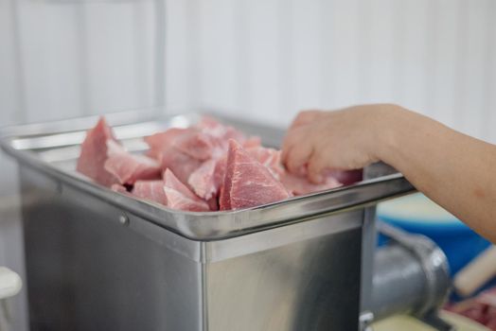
What distance separates the grinder metal tube located at (409, 276) from the camera?
149 cm.
I need to know: is pixel (218, 29) nearer the camera than pixel (31, 129) is?
Nope.
distance from camera to pixel (207, 35)?
191 cm.
Estimate the real-world distance between pixel (207, 35) and the grinder metal tube located at (409, 276).
62 cm.
So how far away from us is pixel (29, 93) in this picture?
173 cm.
Calculate the distance from pixel (31, 129) to pixel (29, 93).
12 cm.
